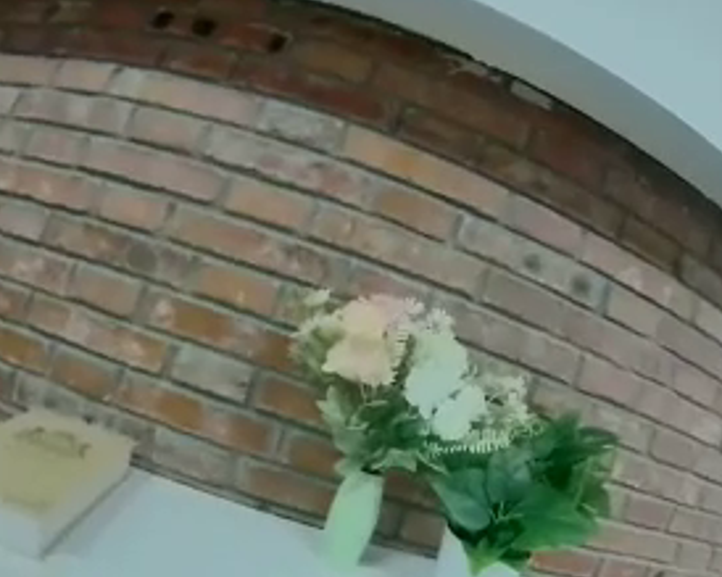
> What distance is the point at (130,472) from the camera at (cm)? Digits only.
46.1
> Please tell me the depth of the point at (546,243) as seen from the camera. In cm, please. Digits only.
53.7
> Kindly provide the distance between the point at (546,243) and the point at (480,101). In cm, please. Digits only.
22.7
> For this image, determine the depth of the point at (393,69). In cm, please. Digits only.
56.3
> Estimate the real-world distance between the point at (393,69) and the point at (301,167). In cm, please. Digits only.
19.4
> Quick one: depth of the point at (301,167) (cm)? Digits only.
54.3
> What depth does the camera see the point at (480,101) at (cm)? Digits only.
56.0
